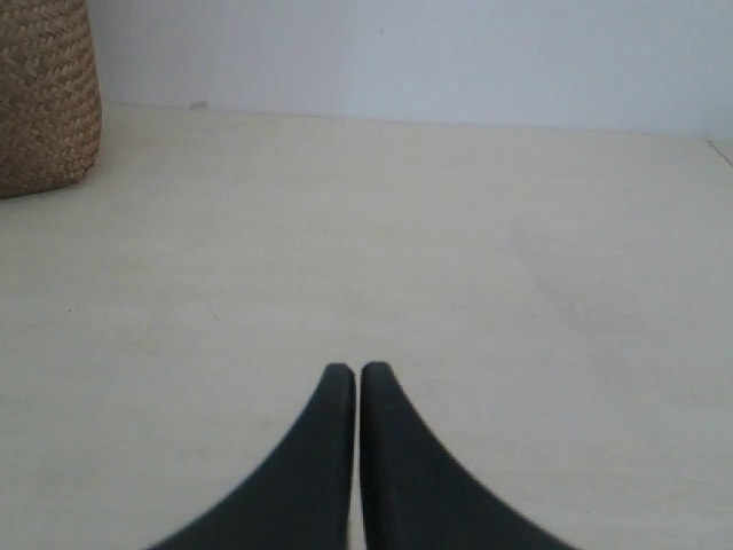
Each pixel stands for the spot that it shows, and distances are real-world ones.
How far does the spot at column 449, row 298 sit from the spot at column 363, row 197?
Just about 15.3 centimetres.
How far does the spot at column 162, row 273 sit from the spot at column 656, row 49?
Just about 53.4 centimetres.
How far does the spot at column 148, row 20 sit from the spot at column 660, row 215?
Just about 55.0 centimetres.
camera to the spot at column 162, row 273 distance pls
41.5 centimetres.
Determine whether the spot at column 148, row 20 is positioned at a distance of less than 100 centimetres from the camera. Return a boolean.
True
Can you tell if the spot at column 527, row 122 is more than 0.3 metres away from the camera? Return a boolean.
True
